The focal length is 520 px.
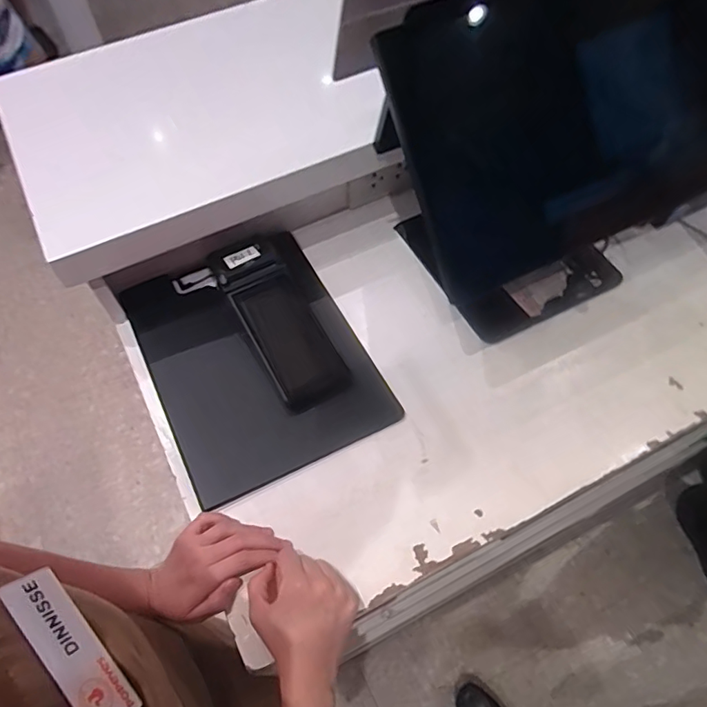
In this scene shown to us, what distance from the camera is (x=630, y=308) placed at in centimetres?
66.2

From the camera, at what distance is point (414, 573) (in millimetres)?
485

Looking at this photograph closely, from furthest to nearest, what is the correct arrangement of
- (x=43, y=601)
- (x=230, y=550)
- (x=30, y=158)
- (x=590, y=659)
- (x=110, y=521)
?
(x=110, y=521)
(x=590, y=659)
(x=30, y=158)
(x=230, y=550)
(x=43, y=601)

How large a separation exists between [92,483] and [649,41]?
1.434 meters

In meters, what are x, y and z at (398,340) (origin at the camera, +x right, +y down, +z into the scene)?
(0.052, -0.012, 0.635)

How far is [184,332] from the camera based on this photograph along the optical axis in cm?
62.1

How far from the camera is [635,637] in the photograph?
1.204 m

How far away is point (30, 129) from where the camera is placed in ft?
2.653

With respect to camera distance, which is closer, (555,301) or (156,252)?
(156,252)

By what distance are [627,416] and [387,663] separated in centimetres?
90.2

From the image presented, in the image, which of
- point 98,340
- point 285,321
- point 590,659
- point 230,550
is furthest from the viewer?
point 98,340

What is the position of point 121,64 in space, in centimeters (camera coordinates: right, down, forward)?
(-33.2, -40.5, 76.1)

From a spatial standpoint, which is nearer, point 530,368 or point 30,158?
point 530,368

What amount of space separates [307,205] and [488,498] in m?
0.437

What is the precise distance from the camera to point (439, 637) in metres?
1.185

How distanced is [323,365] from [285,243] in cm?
20.7

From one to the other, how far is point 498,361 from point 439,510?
7.72 inches

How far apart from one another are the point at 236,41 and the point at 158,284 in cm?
42.2

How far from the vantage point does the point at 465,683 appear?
3.702 feet

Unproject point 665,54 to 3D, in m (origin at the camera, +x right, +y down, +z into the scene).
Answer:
(0.290, -0.275, 0.526)

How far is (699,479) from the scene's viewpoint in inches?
54.03

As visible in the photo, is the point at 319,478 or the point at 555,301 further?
the point at 555,301

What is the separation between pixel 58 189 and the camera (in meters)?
0.954
